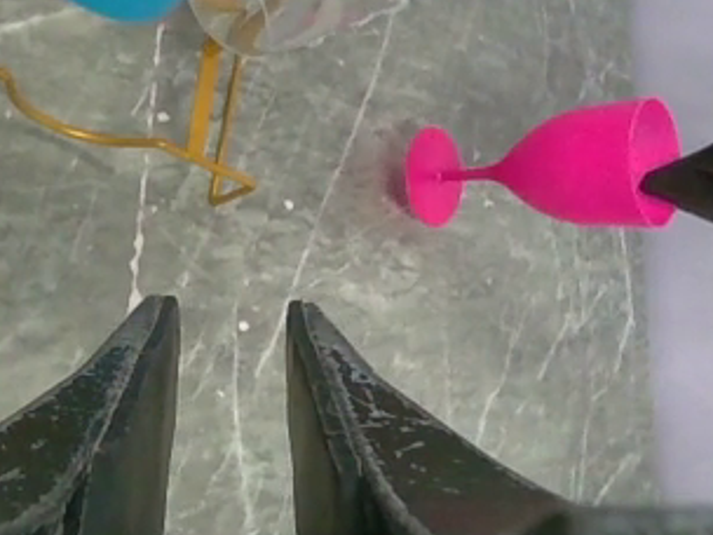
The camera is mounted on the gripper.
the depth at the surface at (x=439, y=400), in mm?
717

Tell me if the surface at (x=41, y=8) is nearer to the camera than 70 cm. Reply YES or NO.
YES

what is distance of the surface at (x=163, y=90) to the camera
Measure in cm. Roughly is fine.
57

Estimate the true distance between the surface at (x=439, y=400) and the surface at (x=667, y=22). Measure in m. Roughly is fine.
0.59

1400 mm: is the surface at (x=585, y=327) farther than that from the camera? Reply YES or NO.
NO

